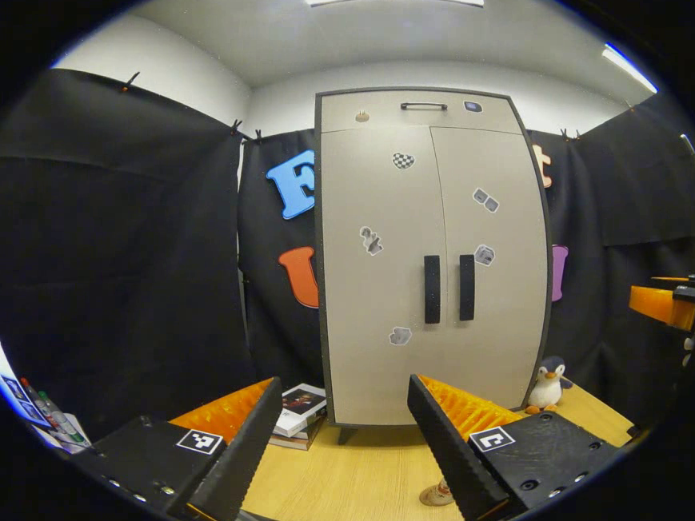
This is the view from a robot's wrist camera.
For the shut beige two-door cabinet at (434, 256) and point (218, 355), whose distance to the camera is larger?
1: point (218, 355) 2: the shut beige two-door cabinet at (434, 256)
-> 1
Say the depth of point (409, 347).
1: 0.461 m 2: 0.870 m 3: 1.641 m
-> 1
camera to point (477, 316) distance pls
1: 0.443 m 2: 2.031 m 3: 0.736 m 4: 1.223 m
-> 1
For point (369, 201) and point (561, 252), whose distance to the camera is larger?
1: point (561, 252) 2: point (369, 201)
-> 1
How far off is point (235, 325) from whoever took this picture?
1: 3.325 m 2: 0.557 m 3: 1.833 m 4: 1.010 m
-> 4
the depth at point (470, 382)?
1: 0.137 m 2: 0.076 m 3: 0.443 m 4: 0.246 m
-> 3
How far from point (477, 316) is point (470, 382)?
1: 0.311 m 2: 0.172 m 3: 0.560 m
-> 2
